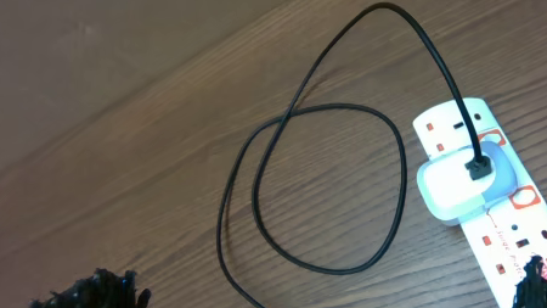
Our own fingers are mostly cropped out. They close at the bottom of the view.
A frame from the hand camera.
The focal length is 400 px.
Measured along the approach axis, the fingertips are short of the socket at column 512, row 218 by 7.1 inches.
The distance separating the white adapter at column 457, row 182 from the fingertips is 8.7 inches.
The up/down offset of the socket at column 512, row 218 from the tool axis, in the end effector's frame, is 4.0 inches down.
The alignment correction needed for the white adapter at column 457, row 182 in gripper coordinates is 3.8 inches to the right and 2.9 inches down.
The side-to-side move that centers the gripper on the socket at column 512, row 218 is 5.6 inches to the right.
